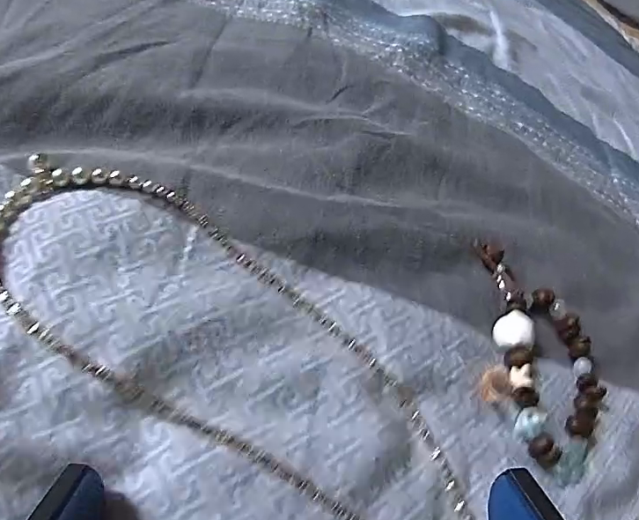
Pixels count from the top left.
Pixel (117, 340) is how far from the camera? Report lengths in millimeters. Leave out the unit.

131

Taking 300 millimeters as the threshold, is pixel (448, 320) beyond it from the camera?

No

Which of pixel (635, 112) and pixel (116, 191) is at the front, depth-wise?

pixel (116, 191)

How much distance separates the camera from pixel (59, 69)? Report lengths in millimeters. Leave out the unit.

183

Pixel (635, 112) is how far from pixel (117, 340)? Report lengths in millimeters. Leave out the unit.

594

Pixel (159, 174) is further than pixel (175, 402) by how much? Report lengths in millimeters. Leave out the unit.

44

